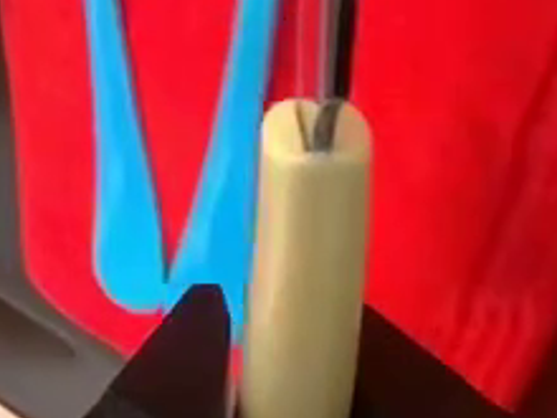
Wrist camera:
Q: How far away from the viewer does point <515, 59> sit, in inches?
A: 4.2 inches.
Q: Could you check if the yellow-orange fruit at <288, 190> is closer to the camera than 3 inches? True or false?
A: I'd need a view that shows the yellow-orange fruit, and this one doesn't.
Q: Point to a red napkin.
A: <543, 21>
